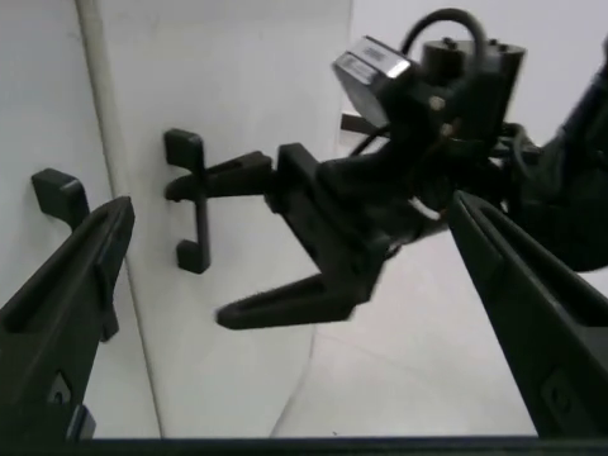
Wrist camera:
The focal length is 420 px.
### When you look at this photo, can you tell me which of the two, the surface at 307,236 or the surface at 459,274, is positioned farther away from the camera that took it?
The surface at 459,274.

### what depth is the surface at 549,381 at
Around 90 millimetres.

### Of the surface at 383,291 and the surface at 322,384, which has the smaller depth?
The surface at 322,384.

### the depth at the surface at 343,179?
Around 249 millimetres.

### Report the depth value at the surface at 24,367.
Around 66 millimetres.

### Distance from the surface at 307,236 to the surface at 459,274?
Around 985 millimetres.

